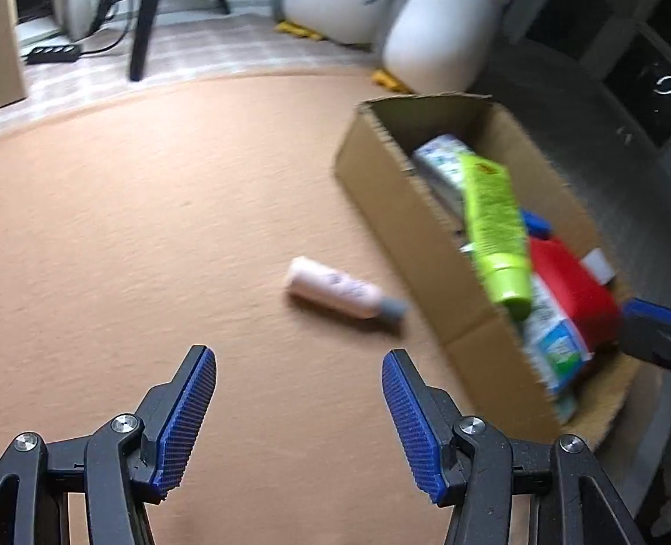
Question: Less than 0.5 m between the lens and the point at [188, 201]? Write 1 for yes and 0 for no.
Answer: 1

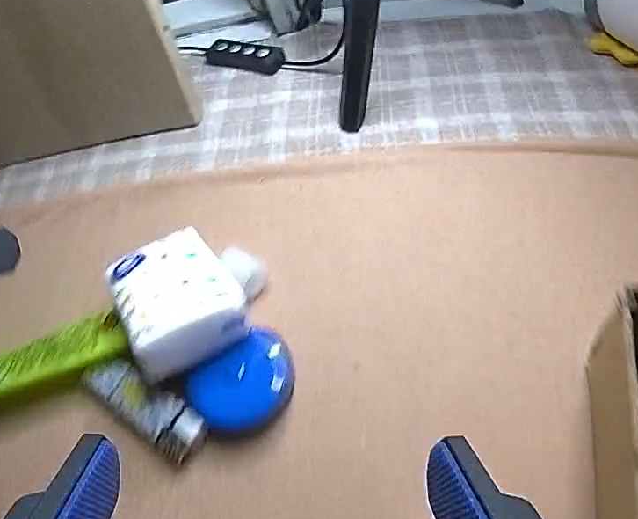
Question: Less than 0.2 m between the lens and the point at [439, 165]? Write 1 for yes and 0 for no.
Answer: 0

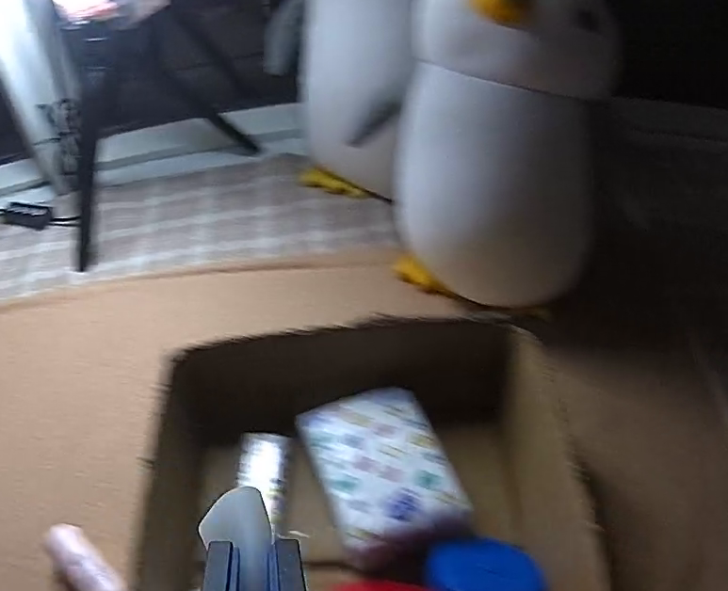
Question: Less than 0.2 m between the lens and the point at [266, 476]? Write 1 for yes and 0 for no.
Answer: 0

